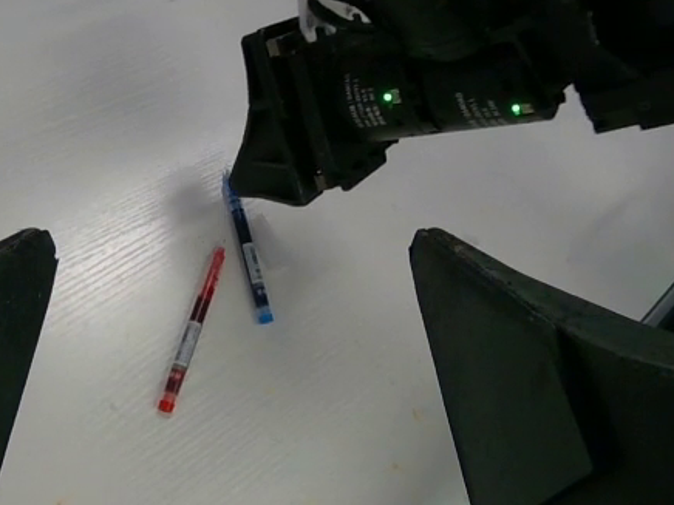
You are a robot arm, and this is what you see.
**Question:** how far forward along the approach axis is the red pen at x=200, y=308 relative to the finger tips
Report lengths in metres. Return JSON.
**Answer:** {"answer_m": 0.102}

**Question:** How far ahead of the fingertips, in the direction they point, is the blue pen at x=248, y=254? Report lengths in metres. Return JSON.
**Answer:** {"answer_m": 0.144}

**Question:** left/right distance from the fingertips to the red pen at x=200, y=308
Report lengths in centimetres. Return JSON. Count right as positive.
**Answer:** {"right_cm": -3.0}

